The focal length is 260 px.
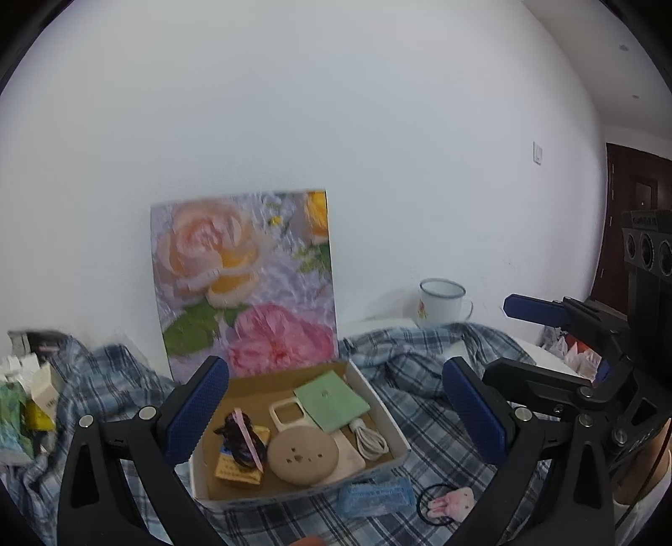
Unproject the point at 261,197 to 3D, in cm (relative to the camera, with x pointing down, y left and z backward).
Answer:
(-13.8, 11.9, -38.8)

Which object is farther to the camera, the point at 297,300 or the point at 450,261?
the point at 450,261

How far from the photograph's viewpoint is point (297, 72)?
1.207 feet

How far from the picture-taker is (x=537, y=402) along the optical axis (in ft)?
0.247

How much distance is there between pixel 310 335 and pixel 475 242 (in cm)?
57.5

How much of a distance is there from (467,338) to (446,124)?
533mm

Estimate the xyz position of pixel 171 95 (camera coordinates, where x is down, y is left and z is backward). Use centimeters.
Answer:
(-32.7, 28.7, -29.0)

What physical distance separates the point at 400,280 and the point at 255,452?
0.498 metres

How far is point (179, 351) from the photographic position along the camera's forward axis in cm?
35.5

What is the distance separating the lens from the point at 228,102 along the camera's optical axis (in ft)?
1.122

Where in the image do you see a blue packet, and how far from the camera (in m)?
(376,500), 0.188 m

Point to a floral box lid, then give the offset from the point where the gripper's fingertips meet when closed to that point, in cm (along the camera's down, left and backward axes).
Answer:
(248, 282), offset (-3.7, 13.7, -25.9)

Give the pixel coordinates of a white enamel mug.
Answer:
(441,303)

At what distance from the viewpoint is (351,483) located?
22.3cm

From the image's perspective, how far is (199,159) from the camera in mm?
358

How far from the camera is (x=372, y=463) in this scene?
25.4 cm

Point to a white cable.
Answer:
(370, 441)

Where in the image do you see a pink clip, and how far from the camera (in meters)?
[250, 442], 0.242 meters

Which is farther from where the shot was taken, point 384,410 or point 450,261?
point 450,261

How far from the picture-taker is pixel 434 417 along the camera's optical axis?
316 millimetres

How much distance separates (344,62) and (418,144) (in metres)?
0.257

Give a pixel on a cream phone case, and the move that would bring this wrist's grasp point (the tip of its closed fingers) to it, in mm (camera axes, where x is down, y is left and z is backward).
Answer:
[286,414], offset (147, 69, -192)

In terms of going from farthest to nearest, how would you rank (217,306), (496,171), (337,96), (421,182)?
(496,171) > (421,182) > (337,96) > (217,306)
